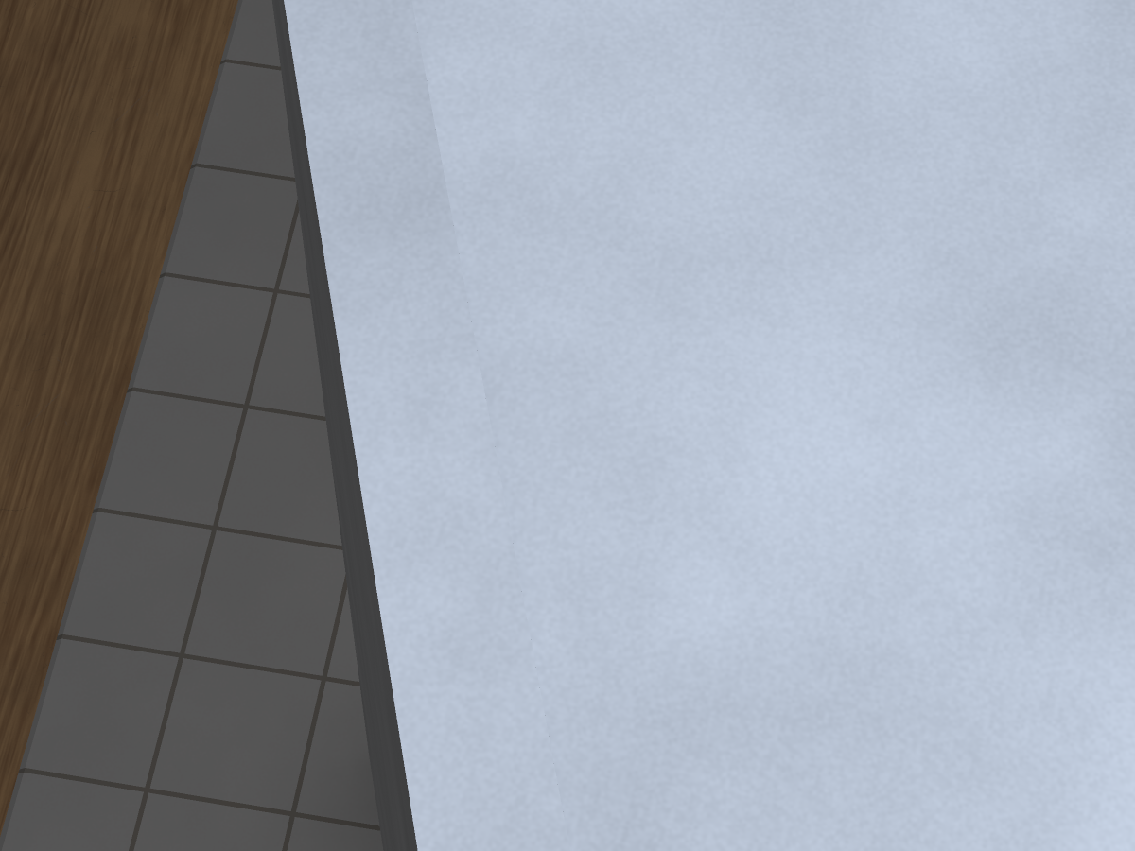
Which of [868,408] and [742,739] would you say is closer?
[742,739]

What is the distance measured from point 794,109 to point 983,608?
73mm

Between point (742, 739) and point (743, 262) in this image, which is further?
point (743, 262)

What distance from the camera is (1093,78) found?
347mm

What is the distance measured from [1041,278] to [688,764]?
0.079 metres

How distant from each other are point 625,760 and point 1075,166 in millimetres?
100

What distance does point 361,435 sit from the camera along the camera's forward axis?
0.319 metres

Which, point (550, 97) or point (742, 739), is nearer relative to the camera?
point (742, 739)

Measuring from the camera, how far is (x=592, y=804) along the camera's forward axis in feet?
0.977

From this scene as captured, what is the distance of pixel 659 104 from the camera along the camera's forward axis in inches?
13.55

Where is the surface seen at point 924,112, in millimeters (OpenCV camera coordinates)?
(46, -40, 344)

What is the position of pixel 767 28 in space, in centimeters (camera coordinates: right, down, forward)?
(2.6, -5.2, 35.0)

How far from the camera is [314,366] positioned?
2.720 ft

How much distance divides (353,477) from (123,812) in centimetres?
42.6

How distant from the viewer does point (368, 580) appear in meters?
0.355

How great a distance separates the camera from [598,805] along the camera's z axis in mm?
298

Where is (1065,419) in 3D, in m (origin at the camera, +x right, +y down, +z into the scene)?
(0.060, -0.001, 0.322)

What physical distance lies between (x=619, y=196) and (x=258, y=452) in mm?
489

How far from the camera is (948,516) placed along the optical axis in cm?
31.6

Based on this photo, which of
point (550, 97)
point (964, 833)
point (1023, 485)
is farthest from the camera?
point (550, 97)

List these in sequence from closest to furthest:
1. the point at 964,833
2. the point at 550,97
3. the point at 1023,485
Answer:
the point at 964,833, the point at 1023,485, the point at 550,97

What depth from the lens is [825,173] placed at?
339 mm

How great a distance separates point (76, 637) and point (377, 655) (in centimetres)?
43.3
